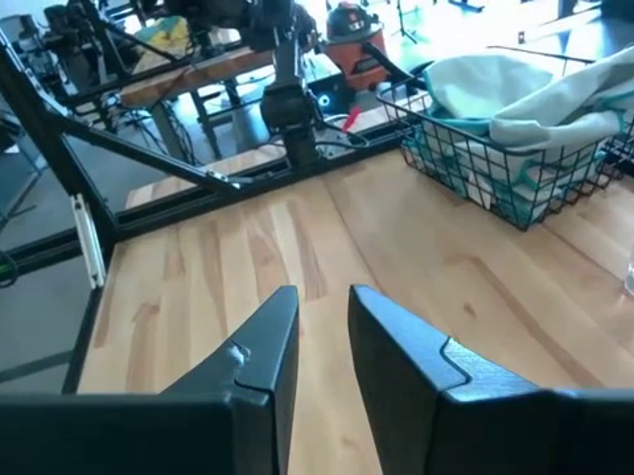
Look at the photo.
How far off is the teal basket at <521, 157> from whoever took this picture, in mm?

approx. 467 mm

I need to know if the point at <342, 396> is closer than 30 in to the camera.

yes

